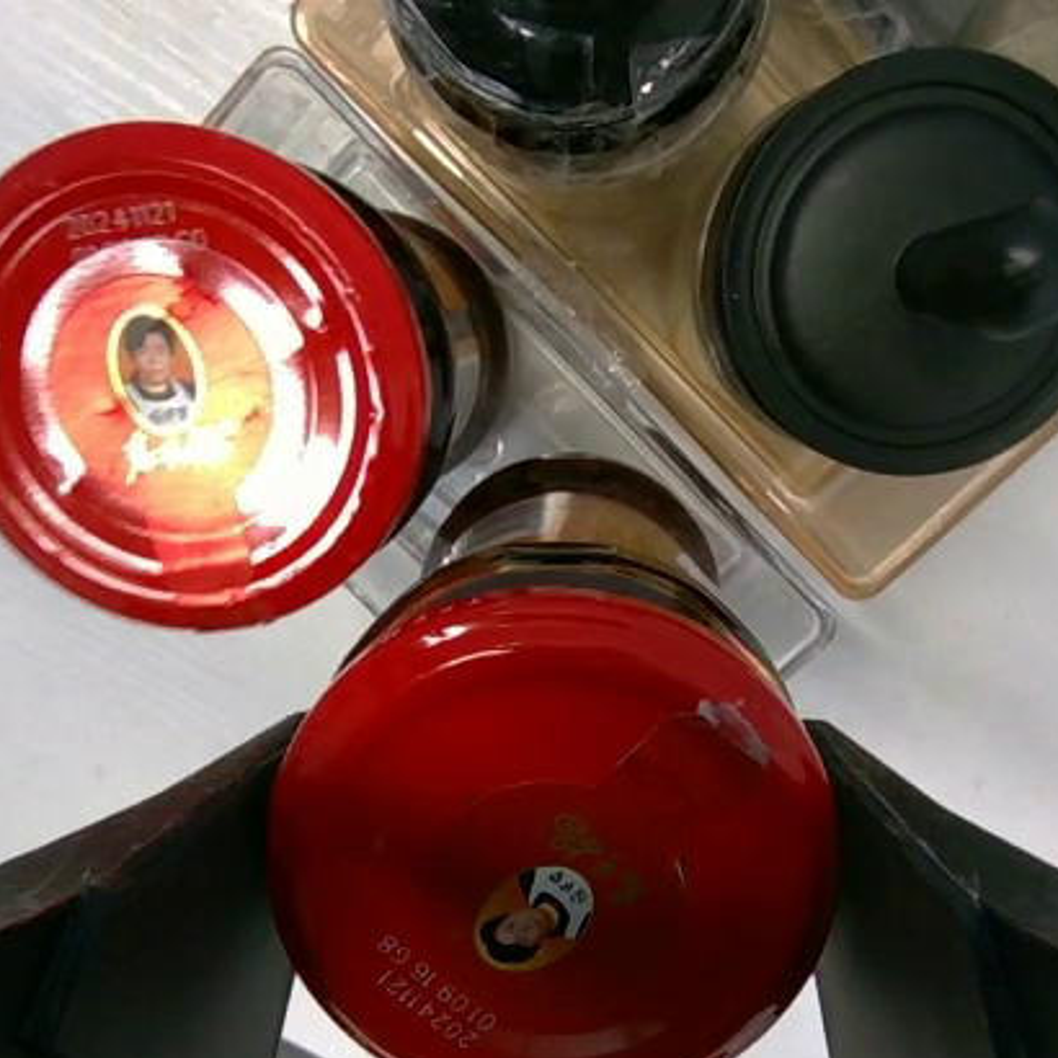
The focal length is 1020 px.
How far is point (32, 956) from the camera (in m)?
0.072
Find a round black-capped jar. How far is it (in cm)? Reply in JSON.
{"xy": [561, 89], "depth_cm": 13.6}
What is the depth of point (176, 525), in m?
0.132
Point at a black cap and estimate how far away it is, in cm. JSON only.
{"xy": [917, 269], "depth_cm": 13.6}
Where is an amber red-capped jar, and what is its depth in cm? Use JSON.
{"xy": [556, 845], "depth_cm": 11.1}
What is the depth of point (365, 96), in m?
0.183
